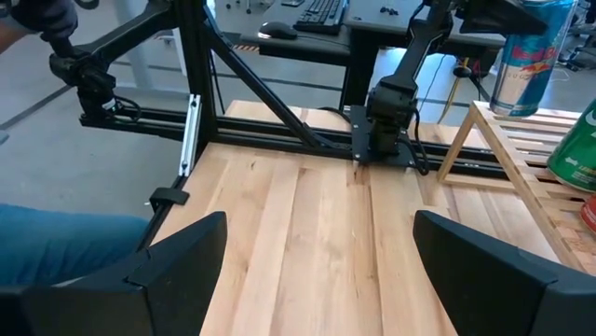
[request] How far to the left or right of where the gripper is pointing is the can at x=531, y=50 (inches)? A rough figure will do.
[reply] My estimate is 10 in to the right.
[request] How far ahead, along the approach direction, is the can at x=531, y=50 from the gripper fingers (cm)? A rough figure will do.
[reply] Approximately 27 cm.
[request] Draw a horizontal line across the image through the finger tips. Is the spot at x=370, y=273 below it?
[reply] Yes.
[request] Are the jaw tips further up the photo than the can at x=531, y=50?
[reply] No.
